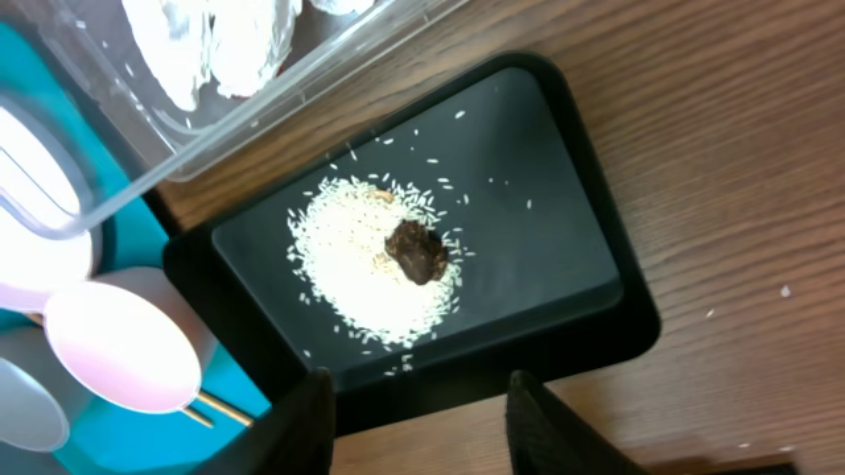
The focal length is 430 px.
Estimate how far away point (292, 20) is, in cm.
19.8
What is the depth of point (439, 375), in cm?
31.8
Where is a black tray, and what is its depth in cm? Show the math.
Pixel: (556, 318)
Endpoints: (223, 343), (606, 190)
Apparent span = sqrt((606 - 223)**2 + (343 - 190)**2) = 412 px
Physical span ~ 27.3 cm
Distance = focal length * physical span / apparent span = 430 * 27.3 / 412 = 28.5 cm
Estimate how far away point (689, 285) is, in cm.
26.5
